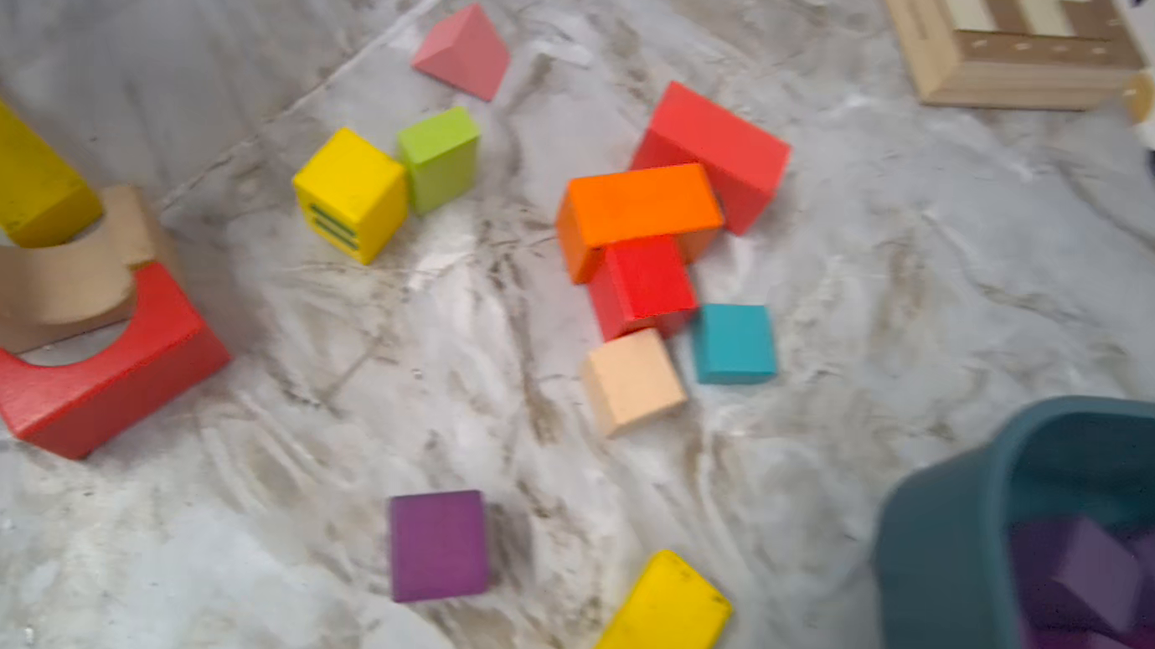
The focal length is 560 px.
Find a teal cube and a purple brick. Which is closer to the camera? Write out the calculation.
Teal cube: at (736, 357), depth ≈ 22.5 cm
Purple brick: at (440, 524), depth ≈ 17.2 cm
Compare the depths: 17.2 < 22.5
Closer to the camera: purple brick
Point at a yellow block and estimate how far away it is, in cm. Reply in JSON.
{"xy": [16, 179], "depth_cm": 19.4}
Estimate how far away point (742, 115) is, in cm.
28.4
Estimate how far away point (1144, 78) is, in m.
0.363
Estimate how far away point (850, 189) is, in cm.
28.2
